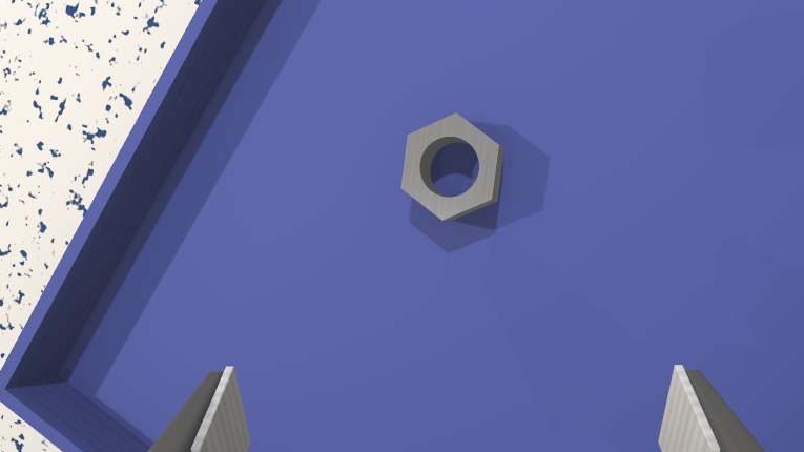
> Between the nut and pixel x=303, y=432, which lies closer to the gripper fingers?
nut
> What's the hand-relative offset to pixel x=386, y=87? Use inches. Leave out the unit. Use signs: + is left and down and forward.
(0.8, -0.3, 5.0)
> Of the tray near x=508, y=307 and pixel x=276, y=216, which do my fingertips lie closer to?
tray
